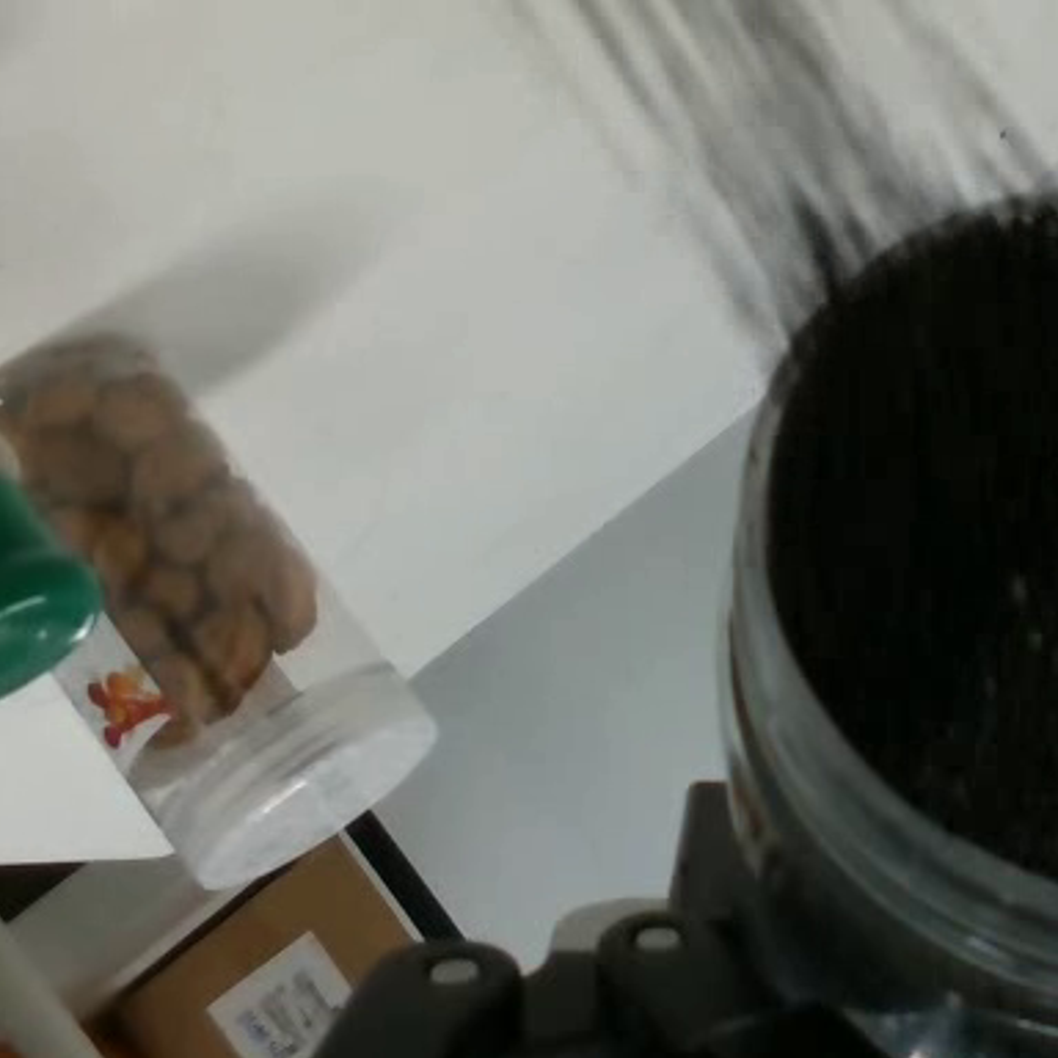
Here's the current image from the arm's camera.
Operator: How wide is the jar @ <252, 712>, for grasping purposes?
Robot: 6.1 cm
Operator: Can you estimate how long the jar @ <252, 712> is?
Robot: 13.1 cm
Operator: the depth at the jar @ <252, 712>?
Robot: 36.8 cm
